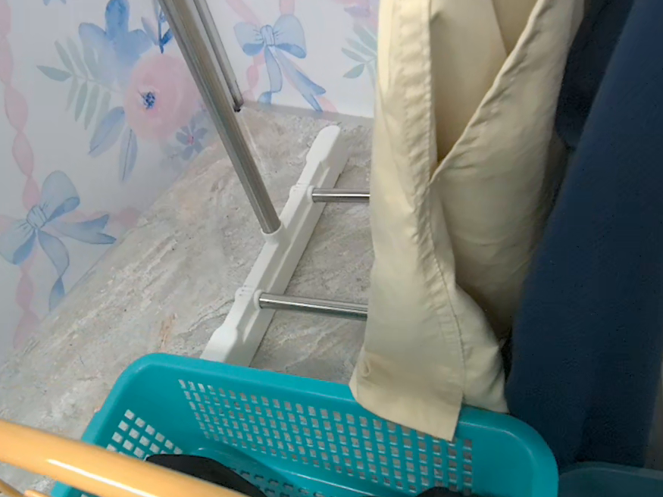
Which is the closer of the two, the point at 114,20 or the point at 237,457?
the point at 237,457

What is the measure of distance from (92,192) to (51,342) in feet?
0.787

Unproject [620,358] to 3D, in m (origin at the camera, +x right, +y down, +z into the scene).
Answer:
(0.131, 0.049, 0.239)

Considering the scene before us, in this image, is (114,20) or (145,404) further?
(114,20)

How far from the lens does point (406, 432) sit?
0.363 meters

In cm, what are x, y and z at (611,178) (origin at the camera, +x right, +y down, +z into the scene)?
(9.0, -2.0, 17.6)

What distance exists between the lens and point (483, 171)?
0.218 metres

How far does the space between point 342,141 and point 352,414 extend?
41.9 cm

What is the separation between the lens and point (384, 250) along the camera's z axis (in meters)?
0.252

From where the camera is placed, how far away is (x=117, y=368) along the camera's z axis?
583 millimetres

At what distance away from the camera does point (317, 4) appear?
737 millimetres

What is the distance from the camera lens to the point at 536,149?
0.217 metres

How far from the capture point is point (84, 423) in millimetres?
541

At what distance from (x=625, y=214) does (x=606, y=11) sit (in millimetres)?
62

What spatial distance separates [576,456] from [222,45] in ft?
2.582

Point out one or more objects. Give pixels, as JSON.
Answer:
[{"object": "orange hanger", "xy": [196, 492]}]

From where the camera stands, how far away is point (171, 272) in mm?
674

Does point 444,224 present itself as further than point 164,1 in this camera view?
No
